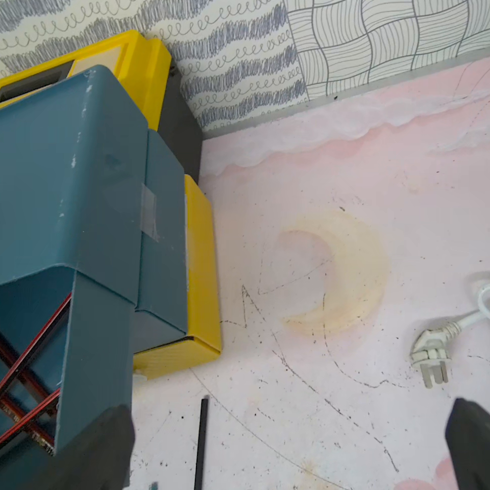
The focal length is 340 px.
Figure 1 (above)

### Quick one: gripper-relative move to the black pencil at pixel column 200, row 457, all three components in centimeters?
8.8 cm to the left, then 25.2 cm down, then 14.4 cm forward

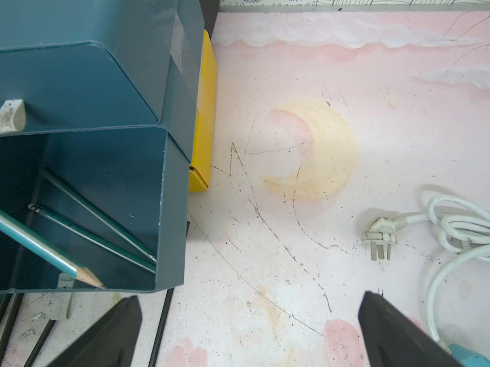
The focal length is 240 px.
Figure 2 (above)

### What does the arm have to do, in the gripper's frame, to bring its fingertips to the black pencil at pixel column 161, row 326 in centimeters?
10.1 cm to the left, then 18.2 cm down, then 10.8 cm forward

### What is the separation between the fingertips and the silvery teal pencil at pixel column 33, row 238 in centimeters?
13.3 cm

